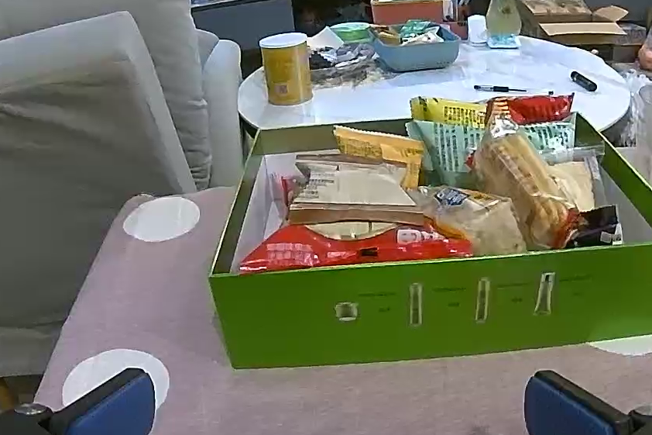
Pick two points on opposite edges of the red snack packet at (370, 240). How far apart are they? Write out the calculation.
True span ≈ 10.3 cm
Edge pixels: (254, 249), (444, 235)
Span in the image = √((444 - 254)² + (249 - 235)²) = 191 px
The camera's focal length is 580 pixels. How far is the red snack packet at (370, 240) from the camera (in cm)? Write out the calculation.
Distance from the camera = focal length · true span / span in the image = 580 · 10.3 / 191 = 31.3 cm
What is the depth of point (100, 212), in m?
0.65
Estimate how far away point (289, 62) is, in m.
0.98
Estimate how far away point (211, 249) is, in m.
0.45
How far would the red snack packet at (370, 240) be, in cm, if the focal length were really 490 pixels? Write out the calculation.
Distance from the camera = focal length · true span / span in the image = 490 · 10.3 / 191 = 26.4 cm
